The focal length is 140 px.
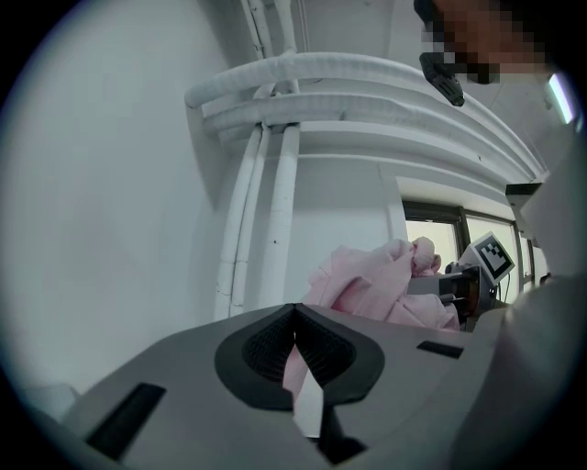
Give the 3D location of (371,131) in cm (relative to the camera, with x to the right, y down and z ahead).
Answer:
(46.6, -63.3, 66.2)

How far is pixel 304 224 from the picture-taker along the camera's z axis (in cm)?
75.5

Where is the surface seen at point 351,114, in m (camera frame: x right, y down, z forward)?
(0.305, -0.645, 0.564)

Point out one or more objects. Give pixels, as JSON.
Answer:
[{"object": "pink cloth", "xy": [381, 289]}]

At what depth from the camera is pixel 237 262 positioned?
0.54 m

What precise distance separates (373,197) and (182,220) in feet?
3.05

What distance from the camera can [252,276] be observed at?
0.58m

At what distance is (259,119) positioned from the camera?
1.935 ft

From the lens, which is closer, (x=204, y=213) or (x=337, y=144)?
(x=204, y=213)

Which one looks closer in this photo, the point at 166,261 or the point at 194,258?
the point at 166,261

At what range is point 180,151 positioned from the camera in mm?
400

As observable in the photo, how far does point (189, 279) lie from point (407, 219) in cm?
116.1

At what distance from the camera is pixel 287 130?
2.103ft

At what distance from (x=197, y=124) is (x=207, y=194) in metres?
0.33

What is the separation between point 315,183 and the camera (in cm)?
79.9

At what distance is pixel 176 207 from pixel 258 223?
1.102 feet

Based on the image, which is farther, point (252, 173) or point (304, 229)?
point (304, 229)

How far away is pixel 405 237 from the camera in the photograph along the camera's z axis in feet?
1.91
